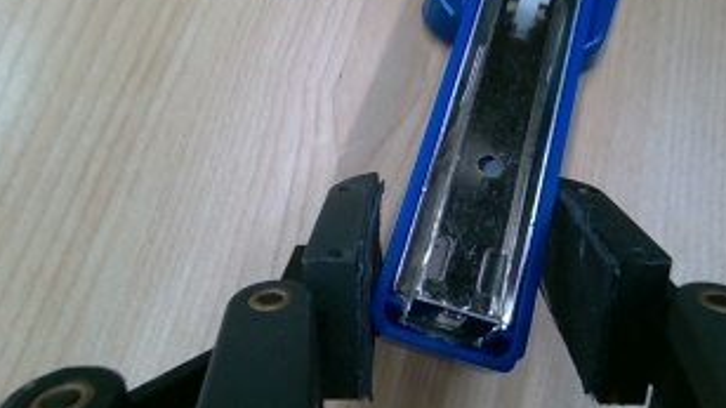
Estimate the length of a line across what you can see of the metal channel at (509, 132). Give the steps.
Physical size ≈ 1.8 cm
Edge pixels: (446, 117), (547, 142)
Apparent size = √((547 - 446)² + (142 - 117)²) = 104 px
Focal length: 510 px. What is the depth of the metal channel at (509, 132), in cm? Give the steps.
Depth = focal length × physical size / apparent size = 510 × 1.8 / 104 = 8.8 cm
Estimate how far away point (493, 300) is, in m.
0.088
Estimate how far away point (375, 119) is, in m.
0.132
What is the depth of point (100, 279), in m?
0.118
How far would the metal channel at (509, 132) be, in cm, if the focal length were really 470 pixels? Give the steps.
Depth = focal length × physical size / apparent size = 470 × 1.8 / 104 = 8.1 cm
